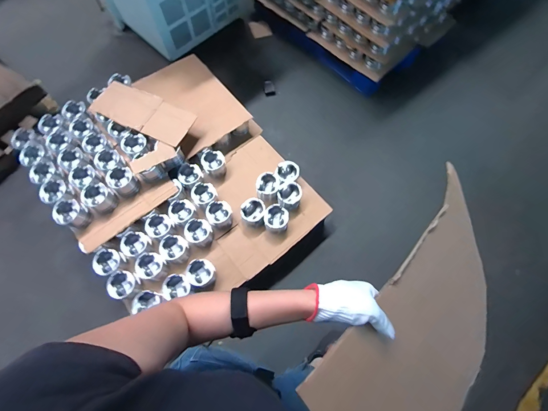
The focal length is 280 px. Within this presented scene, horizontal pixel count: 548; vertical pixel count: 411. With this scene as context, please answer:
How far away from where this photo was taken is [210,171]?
1465mm

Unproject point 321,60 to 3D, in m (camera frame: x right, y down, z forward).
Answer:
(0.337, -1.021, 1.964)

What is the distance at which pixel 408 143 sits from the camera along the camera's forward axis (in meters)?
1.768

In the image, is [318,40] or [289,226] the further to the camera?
[318,40]

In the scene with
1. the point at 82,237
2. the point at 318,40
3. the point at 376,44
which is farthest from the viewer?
the point at 318,40

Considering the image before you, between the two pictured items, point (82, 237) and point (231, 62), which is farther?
point (231, 62)

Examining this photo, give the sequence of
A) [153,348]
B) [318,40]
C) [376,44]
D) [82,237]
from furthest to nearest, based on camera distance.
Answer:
[318,40]
[376,44]
[82,237]
[153,348]

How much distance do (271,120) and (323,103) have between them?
0.403 meters

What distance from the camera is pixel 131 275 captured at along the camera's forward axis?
4.014 ft

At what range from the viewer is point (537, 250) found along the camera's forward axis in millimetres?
1304

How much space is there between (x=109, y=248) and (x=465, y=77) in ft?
8.529

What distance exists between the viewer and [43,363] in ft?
0.619

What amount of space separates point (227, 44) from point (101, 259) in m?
1.609

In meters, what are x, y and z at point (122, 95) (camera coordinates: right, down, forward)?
(-0.779, -0.563, 1.435)

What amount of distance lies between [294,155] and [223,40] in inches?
38.38

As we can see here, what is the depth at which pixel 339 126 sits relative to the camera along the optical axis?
74.78 inches

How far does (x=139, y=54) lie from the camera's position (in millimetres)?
2002

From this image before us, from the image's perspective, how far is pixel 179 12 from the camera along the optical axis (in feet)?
5.527

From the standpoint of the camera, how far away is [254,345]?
0.894m

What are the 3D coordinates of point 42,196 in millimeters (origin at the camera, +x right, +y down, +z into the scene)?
(-1012, -40, 1223)

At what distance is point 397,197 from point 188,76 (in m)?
1.383

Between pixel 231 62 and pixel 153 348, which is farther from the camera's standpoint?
pixel 231 62

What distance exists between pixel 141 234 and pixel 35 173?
0.558 m
